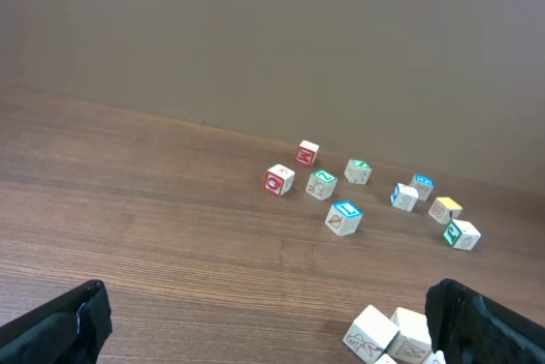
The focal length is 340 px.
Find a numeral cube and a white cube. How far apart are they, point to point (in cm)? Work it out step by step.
Numeral cube: at (279, 178), depth: about 45.8 cm
White cube: at (373, 331), depth: about 27.1 cm
Offset across the image: about 14.5 cm
Depth offset = 45.8 - 27.1 = 18.7 cm
Total distance = sqrt(offset across the image^2 + depth offset^2) = sqrt(14.5^2 + 18.7^2) = 23.7 cm
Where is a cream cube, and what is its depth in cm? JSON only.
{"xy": [446, 209], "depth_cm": 50.5}
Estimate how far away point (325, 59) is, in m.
0.567
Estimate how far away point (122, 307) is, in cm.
26.7
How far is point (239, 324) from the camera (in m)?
0.280
